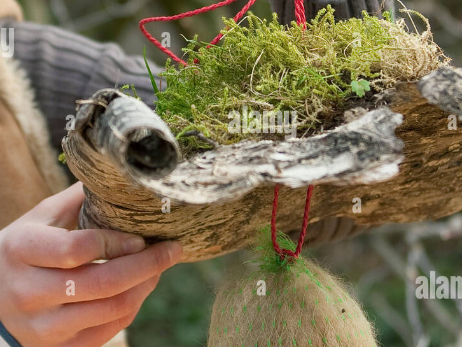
what is distance of the spot at [46, 181] to the camera
Use mm. Answer in JSON.
Answer: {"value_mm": 719}
Could you estimate how far the green moss is from the camera (mm)? Answer in JSON.
Answer: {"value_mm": 488}
Find the distance between the spot at [10, 265] and the camera. Use mm. Answer in JSON.
Answer: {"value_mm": 538}
What distance separates the spot at [382, 135] from the camera (mm)? Answer in JSON.
Answer: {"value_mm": 442}
Depth estimate for the spot at [6, 62], please. Use mm. Answer in JSON.
Answer: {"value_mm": 705}
Let me check the distance from the green moss near [288, 75] to the spot at [382, 135]. Use mm. Answer in JSON.
Answer: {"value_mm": 66}
